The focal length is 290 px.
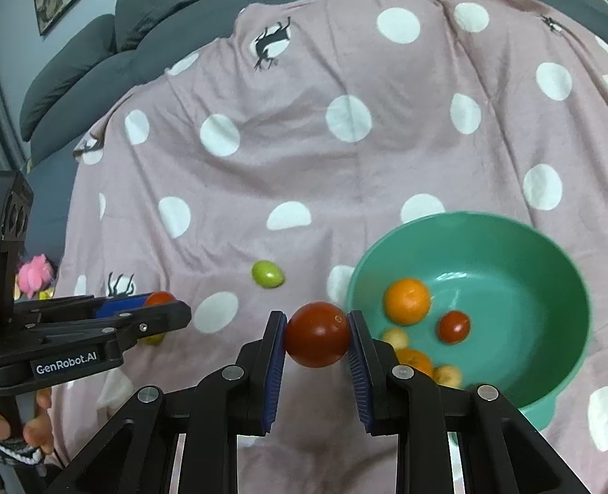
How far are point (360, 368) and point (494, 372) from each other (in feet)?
0.639

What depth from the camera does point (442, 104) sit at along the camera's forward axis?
36.5 cm

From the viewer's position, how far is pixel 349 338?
107 millimetres

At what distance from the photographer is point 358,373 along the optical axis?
0.287ft

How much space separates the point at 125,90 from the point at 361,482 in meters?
0.857

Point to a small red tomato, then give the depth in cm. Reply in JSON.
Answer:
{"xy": [454, 327], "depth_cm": 21.8}

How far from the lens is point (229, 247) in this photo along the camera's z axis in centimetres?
41.4

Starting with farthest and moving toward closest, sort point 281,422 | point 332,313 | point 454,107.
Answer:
point 454,107 → point 281,422 → point 332,313

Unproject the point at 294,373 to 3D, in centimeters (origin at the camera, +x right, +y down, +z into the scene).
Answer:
(-1.0, 11.9, 25.0)

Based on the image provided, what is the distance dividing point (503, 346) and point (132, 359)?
0.424 metres

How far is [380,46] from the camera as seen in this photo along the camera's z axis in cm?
32.8

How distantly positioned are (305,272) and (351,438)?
21.1 centimetres

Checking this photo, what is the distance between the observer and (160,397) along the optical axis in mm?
66

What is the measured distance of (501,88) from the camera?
0.317 m

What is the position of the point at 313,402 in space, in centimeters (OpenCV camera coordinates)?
(0.7, 12.4, 20.4)

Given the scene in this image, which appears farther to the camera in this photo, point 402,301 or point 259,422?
point 402,301

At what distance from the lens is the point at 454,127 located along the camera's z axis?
0.379 metres

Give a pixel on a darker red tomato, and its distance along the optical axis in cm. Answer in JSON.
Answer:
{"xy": [315, 342], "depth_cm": 10.4}

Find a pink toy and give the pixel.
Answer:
[35, 275]

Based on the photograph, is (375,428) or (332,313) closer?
(375,428)
